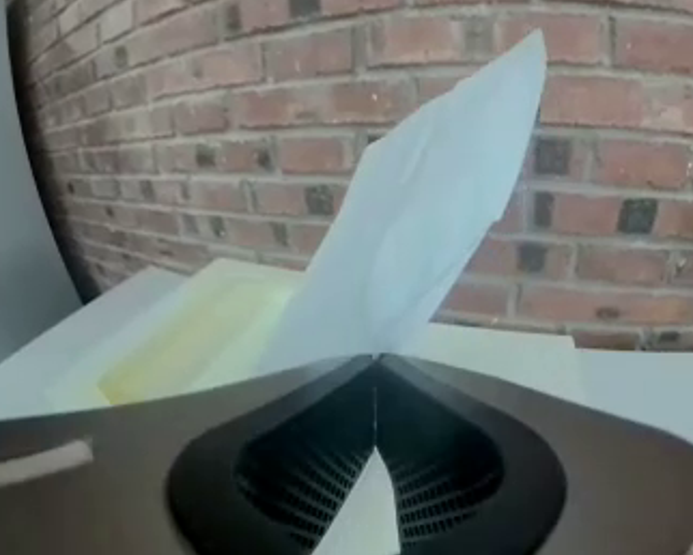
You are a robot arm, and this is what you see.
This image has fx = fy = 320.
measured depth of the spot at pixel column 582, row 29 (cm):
19
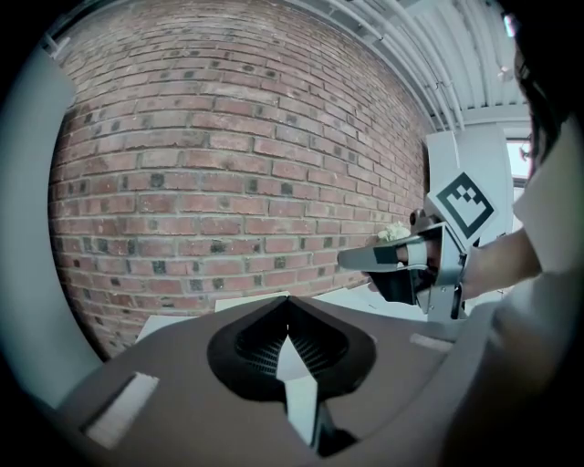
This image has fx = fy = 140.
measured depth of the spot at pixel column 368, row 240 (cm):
63
